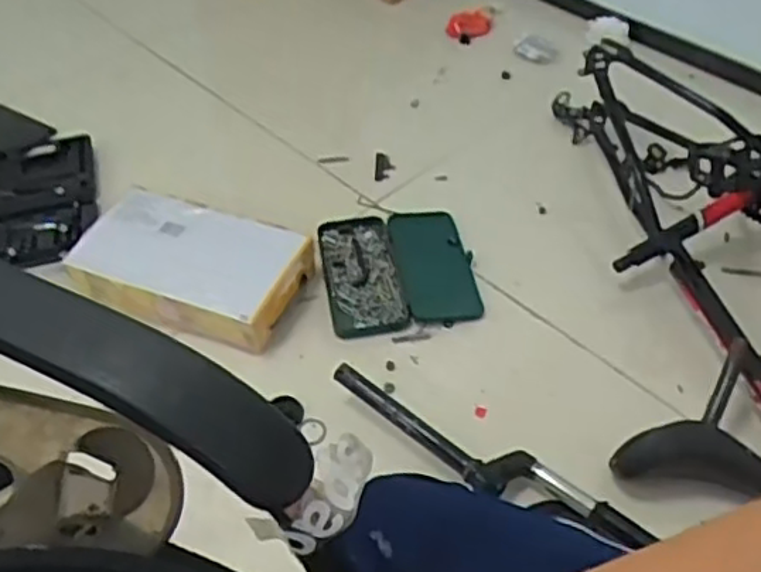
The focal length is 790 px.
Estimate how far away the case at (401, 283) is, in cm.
132.4
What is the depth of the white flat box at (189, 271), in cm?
126.4
